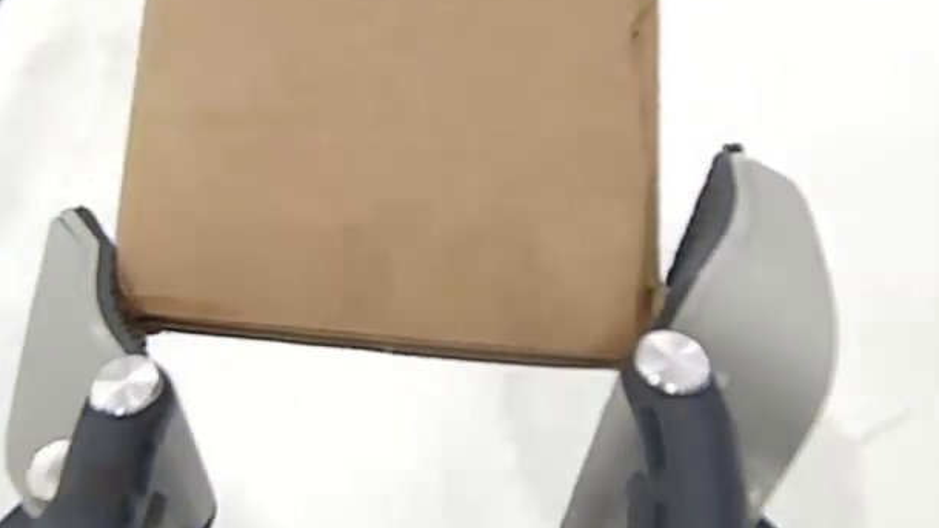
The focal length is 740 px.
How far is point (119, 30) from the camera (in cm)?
49.5
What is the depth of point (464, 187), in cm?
9.6
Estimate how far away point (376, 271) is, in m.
0.095
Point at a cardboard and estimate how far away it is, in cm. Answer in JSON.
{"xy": [397, 123], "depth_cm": 9.8}
